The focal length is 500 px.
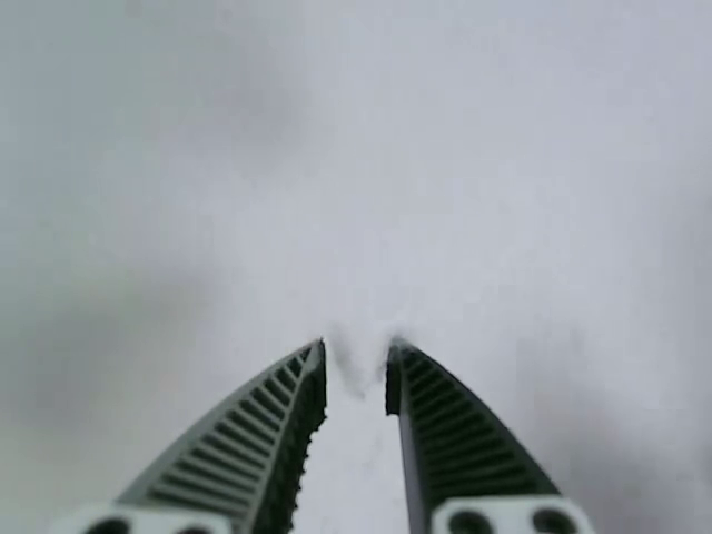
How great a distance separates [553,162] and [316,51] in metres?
0.102

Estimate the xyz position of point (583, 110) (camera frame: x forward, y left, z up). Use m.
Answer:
(0.198, -0.089, 0.062)

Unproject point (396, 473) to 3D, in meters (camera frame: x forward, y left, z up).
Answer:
(0.215, -0.017, -0.087)

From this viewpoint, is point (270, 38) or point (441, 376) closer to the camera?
point (441, 376)

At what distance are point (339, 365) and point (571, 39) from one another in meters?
0.158

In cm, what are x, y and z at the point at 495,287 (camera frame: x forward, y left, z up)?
(20.4, -5.7, -0.8)

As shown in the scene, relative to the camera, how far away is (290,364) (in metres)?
0.117

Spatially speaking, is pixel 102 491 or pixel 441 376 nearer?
pixel 441 376

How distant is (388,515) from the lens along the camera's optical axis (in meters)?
0.219

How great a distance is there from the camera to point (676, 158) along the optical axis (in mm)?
202

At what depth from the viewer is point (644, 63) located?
19.8 centimetres

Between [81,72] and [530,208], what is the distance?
17.9cm

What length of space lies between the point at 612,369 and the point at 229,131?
18.2cm

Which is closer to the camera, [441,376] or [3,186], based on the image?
[441,376]

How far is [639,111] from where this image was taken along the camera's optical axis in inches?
7.85

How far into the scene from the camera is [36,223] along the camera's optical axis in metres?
0.196

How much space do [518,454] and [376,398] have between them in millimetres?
127

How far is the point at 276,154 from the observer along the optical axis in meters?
0.195

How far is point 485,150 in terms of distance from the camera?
19.7cm

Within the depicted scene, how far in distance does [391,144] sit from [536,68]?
64mm

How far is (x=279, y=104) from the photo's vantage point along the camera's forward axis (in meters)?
0.193
